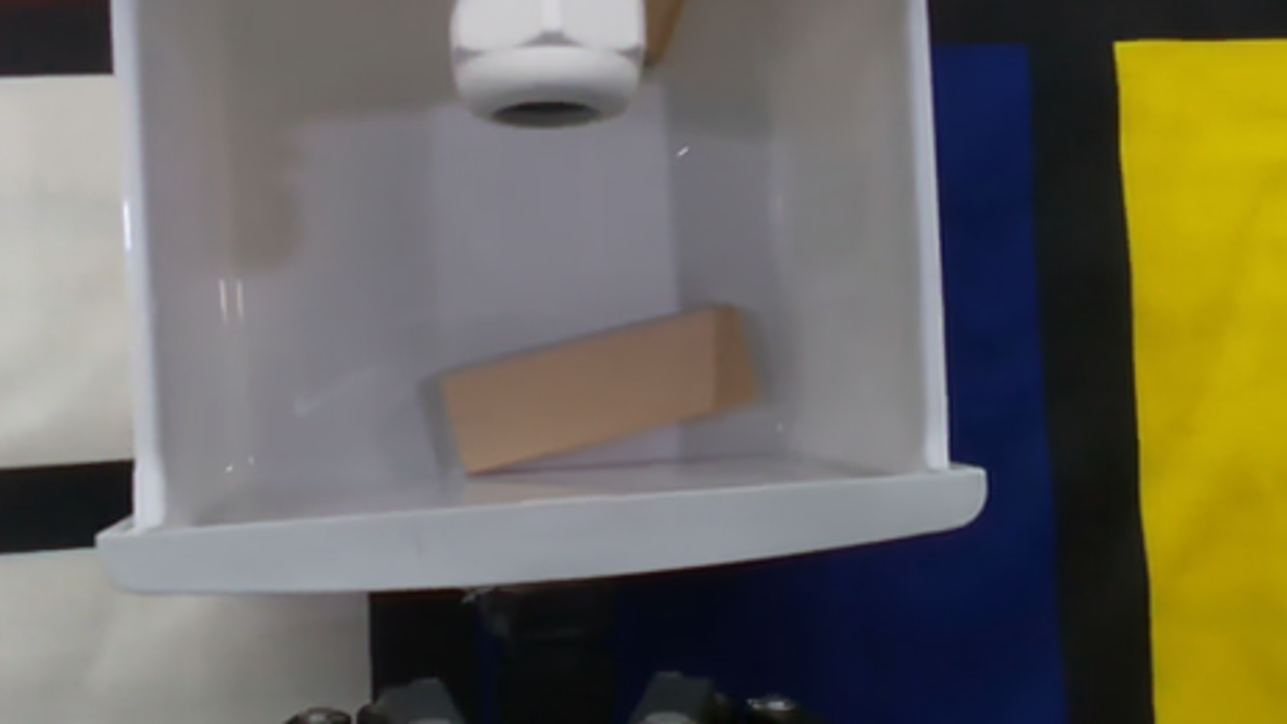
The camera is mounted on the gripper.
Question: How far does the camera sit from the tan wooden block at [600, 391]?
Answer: about 31.8 cm

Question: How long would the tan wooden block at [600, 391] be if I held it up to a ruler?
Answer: about 8.1 cm

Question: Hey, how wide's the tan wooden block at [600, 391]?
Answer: about 2.7 cm

